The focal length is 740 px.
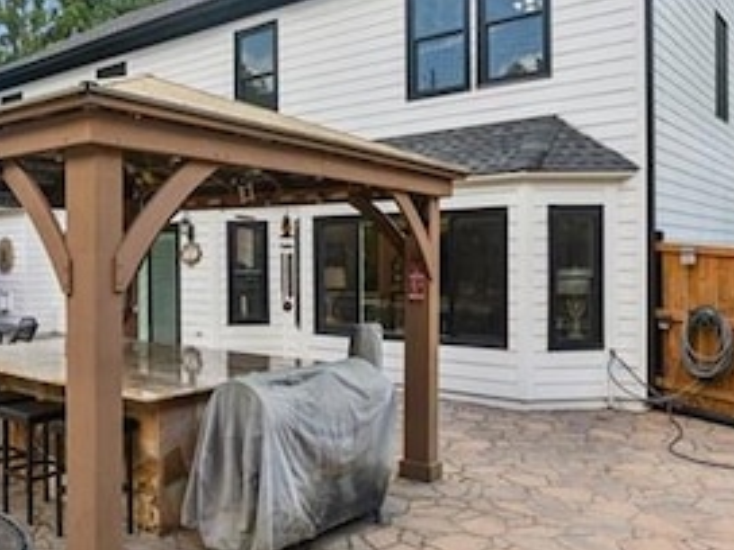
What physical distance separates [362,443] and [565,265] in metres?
4.45

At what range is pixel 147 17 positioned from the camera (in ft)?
40.2

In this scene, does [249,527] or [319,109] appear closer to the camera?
[249,527]

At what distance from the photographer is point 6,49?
79.1 ft

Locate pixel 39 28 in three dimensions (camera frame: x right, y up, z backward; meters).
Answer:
(-11.27, 8.46, -24.13)

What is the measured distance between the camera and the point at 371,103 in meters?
9.96

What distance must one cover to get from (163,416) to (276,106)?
277 inches

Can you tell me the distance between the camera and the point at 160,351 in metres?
6.57

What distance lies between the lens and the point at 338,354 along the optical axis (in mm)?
9776

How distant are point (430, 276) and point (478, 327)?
120 inches

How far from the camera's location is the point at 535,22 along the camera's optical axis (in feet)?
28.9

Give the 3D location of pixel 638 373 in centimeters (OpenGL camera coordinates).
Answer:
(289, -107, -847)

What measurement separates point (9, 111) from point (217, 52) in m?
8.27

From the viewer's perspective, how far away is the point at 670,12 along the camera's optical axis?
8973 mm

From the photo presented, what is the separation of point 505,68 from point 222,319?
5251 mm

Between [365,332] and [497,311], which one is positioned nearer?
[365,332]

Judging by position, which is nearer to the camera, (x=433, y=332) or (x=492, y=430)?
(x=433, y=332)

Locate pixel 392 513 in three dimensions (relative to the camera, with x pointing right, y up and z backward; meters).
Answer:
(0.15, -1.64, -5.15)

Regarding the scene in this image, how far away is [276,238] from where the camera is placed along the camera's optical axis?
10.3 meters

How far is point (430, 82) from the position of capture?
376 inches

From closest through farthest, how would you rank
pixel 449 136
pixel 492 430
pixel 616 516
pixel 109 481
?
pixel 109 481, pixel 616 516, pixel 492 430, pixel 449 136

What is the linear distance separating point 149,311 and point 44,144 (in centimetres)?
904

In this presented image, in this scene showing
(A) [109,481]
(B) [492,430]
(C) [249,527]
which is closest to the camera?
(A) [109,481]
